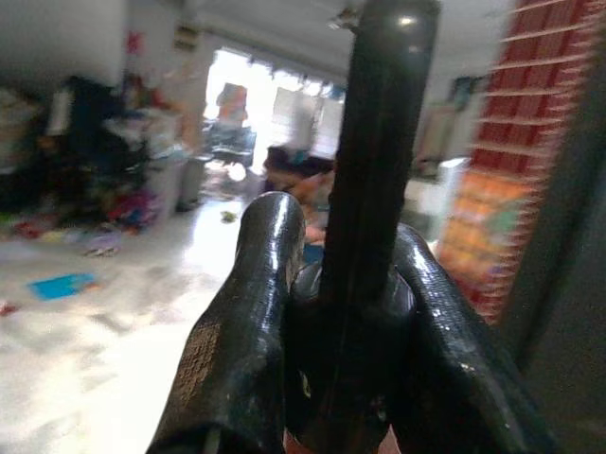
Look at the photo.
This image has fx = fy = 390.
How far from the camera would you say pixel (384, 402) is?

67 millimetres

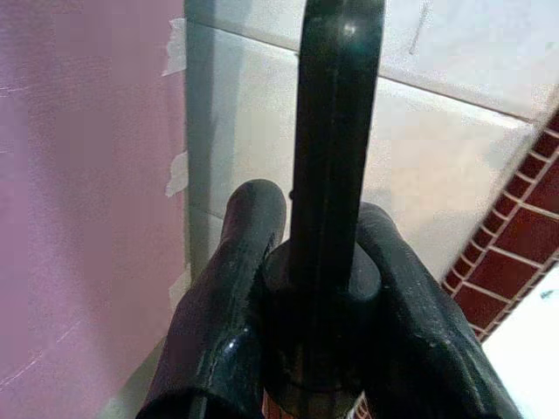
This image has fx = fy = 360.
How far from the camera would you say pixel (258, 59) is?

318 millimetres

